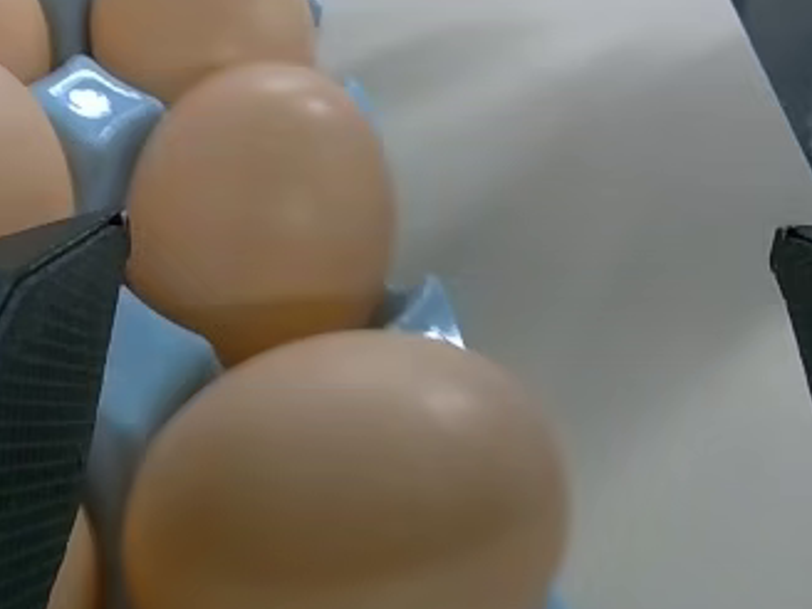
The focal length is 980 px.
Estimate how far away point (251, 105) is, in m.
0.140
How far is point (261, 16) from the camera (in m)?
0.173
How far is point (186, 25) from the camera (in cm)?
17.1
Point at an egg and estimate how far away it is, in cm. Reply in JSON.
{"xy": [347, 518], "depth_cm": 9.5}
